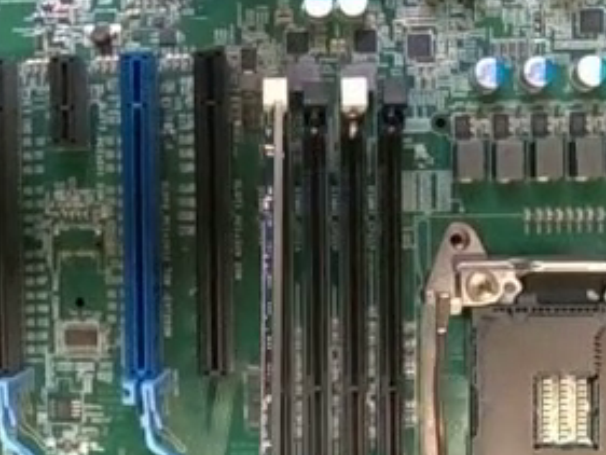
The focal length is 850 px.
Taking 7.3 inches as the threshold, is the point at (x=555, y=50) beyond it from the camera? Yes or no?
Yes
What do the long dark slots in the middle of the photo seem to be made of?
Black plastic
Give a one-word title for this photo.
Motherboard
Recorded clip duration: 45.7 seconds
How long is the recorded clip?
45.7 seconds
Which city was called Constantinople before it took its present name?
Istanbul was formerly called Constantinople.
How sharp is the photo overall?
Slightly soft and blurry
For this image, determine the depth of the point at (x=315, y=281). Measure in inches. Round it. Spell it out.
Nine inches
